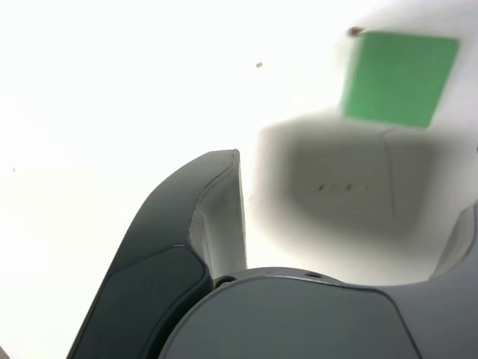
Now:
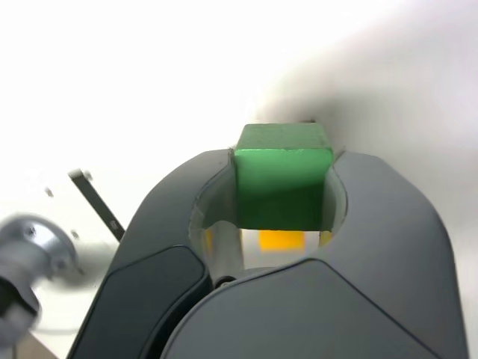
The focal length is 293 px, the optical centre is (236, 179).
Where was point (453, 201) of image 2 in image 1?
out of view
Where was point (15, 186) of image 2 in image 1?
out of view
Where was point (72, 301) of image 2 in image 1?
out of view
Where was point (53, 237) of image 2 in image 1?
out of view
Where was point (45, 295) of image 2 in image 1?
out of view
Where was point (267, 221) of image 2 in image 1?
moved
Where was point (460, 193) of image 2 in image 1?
out of view
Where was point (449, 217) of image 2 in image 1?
out of view
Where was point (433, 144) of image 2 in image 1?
out of view
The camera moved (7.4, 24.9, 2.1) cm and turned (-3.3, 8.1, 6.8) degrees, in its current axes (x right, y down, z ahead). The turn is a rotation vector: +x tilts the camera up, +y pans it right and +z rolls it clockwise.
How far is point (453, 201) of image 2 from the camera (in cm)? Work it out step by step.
Match in image 1: out of view, so can't triangulate
Depth by eye ≈ 32.0 cm
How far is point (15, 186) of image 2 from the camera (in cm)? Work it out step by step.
Match in image 1: out of view, so can't triangulate
Depth by eye ≈ 36.2 cm
